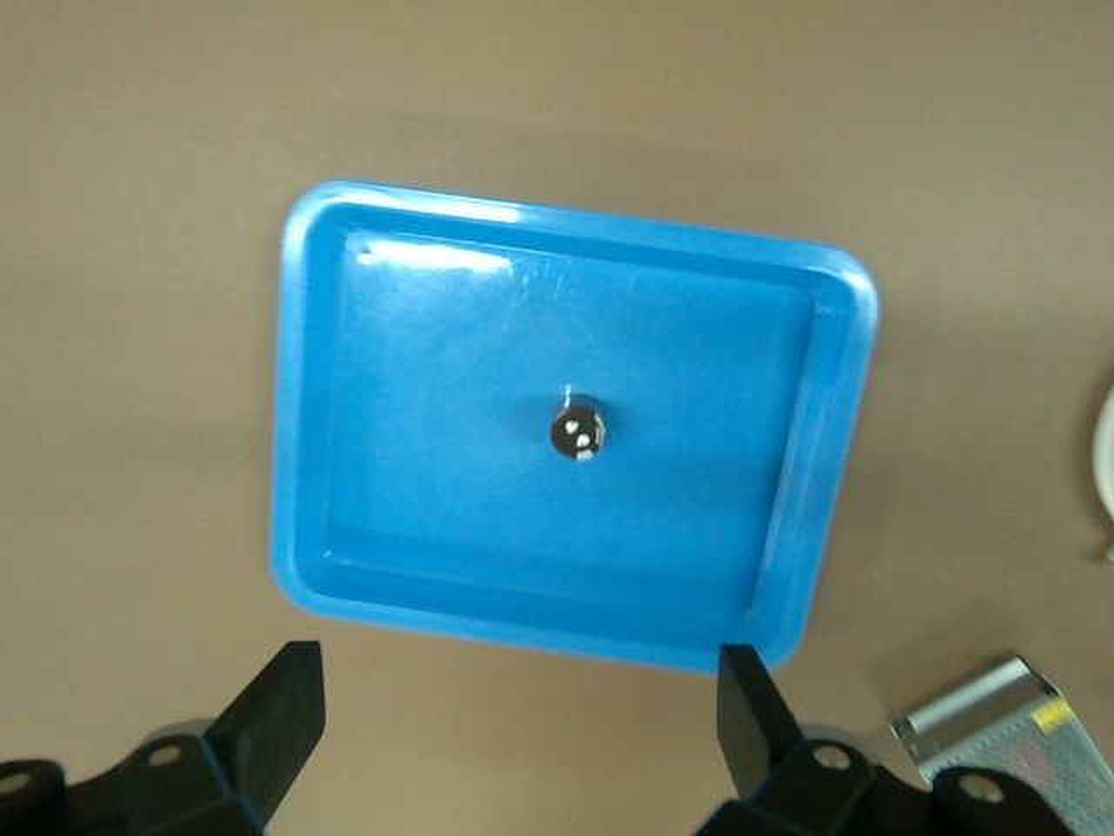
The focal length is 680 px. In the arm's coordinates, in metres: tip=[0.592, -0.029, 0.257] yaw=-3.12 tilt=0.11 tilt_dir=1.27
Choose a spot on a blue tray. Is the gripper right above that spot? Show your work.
Blue tray: pixel (442, 321)
Spot straight below the gripper: (560, 444)
Error right in the picture ≈ -0.069 m
Error up in the picture ≈ 0.078 m
Picture right, in the arm's axes = (cos(yaw), sin(yaw)) = (cos(-3.12), sin(-3.12)) = (-1.000, -0.022)
Picture up, in the arm's axes = (-sin(yaw), cos(yaw)) = (0.022, -1.000)
Move = error right × picture right + error up × picture up = -0.069 × (-1.000, -0.022) + 0.078 × (0.022, -1.000) = (0.071, -0.076) m
New position = tip + move = (0.592, -0.029) + (0.071, -0.076) = (0.663, -0.105) m
Distance to move = √(0.071² + (-0.076)²) = 0.104 m
Lined up (within 0.02 m)? 0.104 ≥ 0.02, so no
